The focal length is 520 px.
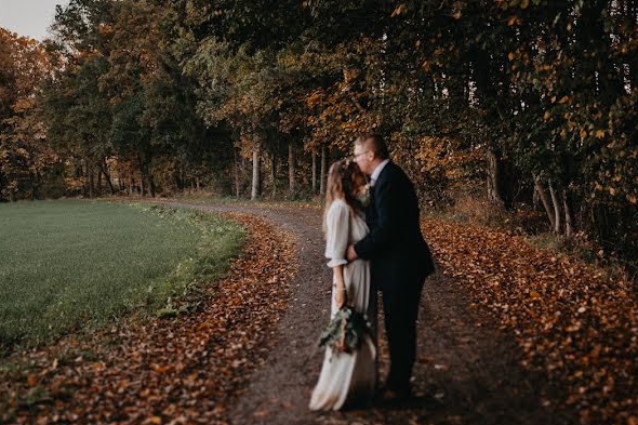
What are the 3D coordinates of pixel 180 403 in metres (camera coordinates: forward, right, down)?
(5.59, -1.45, 2.00)

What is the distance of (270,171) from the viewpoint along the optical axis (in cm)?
3937

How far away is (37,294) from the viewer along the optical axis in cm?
1114

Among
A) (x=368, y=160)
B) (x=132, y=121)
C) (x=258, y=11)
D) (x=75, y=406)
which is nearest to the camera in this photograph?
(x=368, y=160)

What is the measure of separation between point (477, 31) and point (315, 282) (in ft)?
20.0

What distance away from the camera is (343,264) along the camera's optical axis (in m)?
4.65

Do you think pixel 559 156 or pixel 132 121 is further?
pixel 132 121

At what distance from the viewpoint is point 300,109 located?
989 inches

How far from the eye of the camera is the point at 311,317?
8.14 meters

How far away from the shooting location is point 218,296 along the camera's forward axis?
10053 millimetres

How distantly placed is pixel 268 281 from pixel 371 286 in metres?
6.24

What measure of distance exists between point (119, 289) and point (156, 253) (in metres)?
3.96

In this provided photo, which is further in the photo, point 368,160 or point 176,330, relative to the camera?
point 176,330

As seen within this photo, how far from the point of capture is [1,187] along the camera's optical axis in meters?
58.4

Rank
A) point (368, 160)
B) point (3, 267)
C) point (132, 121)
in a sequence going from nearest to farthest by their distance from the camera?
point (368, 160) < point (3, 267) < point (132, 121)

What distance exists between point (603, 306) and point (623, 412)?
3151mm

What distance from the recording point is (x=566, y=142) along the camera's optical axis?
10863 millimetres

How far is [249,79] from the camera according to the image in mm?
23480

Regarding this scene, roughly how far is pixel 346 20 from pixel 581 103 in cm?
584

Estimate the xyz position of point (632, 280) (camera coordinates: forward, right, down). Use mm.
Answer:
(8609, 5271, 1146)

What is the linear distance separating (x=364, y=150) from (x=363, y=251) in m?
0.94

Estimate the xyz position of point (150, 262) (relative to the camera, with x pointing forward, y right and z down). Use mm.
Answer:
(13634, -4286, 1268)
